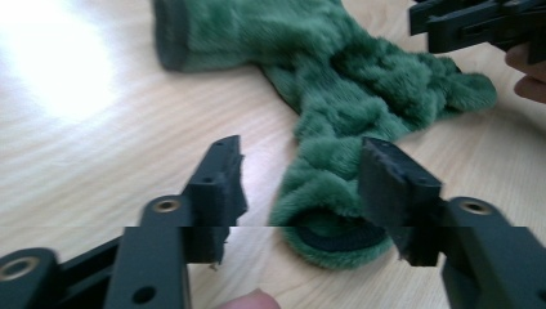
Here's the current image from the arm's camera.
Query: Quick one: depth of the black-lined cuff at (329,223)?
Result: Close to 4.7 in.
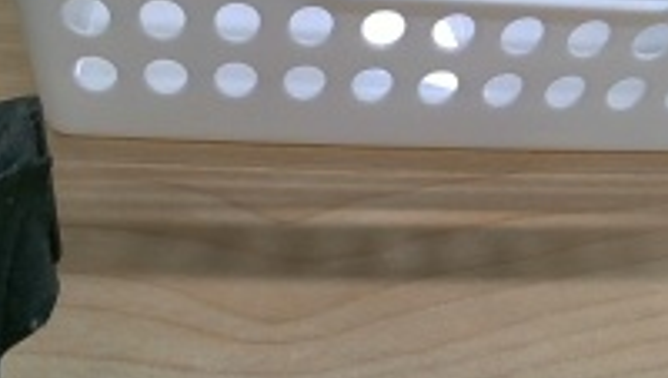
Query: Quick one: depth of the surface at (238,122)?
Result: Close to 6.8 in.
